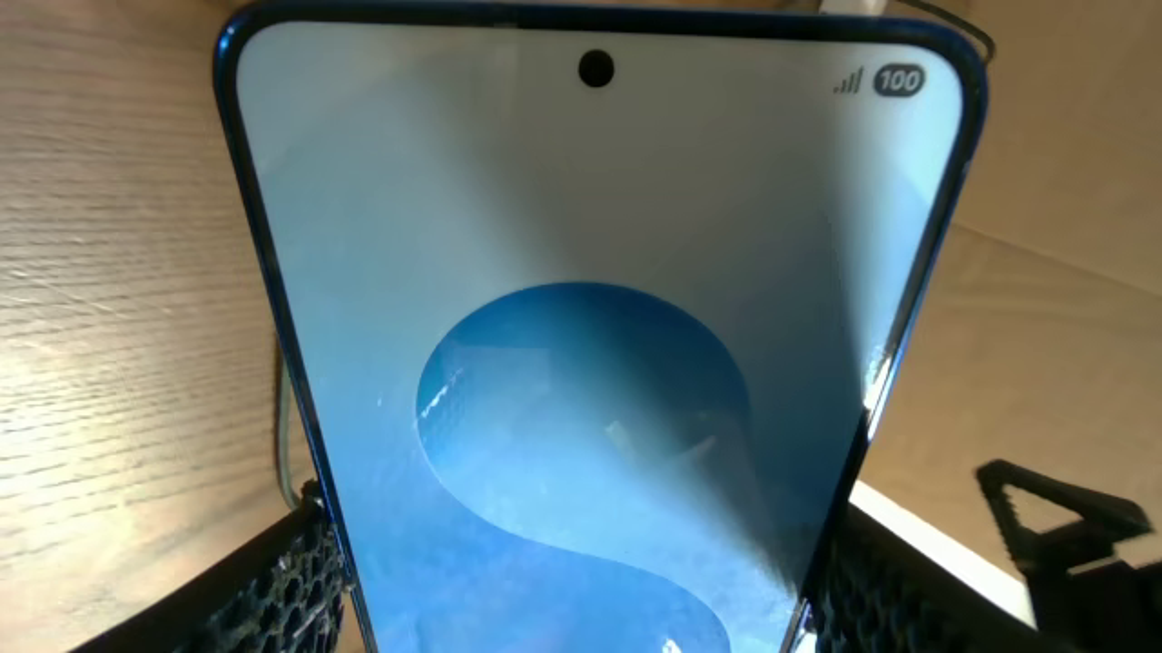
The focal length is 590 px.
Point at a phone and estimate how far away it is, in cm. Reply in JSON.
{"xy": [600, 207], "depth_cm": 6.1}
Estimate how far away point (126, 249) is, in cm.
18.5
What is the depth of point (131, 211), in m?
0.181
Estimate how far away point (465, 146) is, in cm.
5.8
